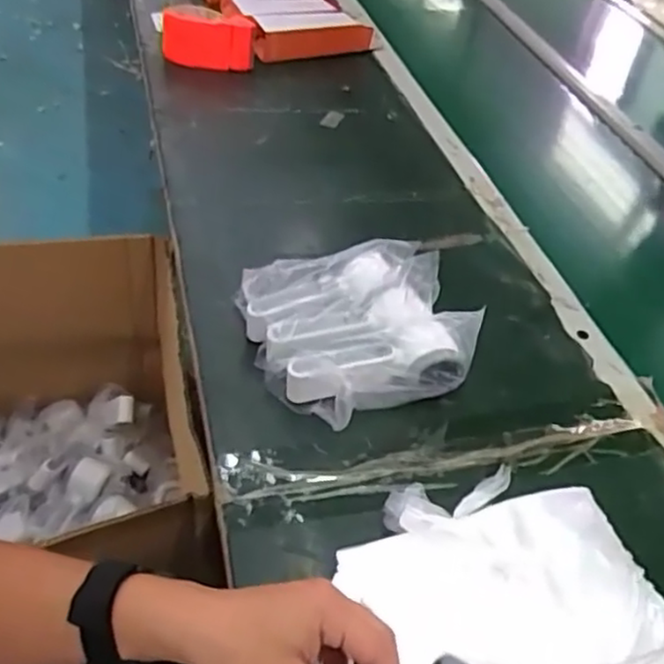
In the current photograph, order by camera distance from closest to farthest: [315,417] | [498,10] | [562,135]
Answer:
[315,417] < [498,10] < [562,135]

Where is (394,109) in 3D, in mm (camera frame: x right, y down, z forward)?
(99, -350, 1077)

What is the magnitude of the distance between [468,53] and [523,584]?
1.799 metres

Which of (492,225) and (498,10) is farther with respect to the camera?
(498,10)

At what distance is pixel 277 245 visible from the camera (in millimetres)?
799

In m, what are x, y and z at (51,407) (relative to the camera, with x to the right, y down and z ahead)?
(-0.445, 0.119, 1.084)

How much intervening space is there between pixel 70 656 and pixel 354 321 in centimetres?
37.0

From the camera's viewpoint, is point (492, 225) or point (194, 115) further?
point (194, 115)

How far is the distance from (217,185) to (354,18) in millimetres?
529

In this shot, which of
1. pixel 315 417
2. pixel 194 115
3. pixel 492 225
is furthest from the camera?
pixel 194 115

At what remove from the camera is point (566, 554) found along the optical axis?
19.80 inches

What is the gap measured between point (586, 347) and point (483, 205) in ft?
0.879

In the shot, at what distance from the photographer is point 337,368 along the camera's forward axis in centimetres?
60.5

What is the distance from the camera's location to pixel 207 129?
3.123 feet

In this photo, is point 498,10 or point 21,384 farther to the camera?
point 498,10

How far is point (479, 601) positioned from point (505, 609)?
1.8cm

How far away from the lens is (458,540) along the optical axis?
49.1 cm

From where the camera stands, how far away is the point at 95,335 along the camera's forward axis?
3.350ft

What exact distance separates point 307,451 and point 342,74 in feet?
2.473

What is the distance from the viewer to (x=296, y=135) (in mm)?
984

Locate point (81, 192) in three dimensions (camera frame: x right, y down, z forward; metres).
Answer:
(-0.754, -0.420, 2.059)

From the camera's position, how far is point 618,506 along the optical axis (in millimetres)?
588

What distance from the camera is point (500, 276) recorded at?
31.39 inches
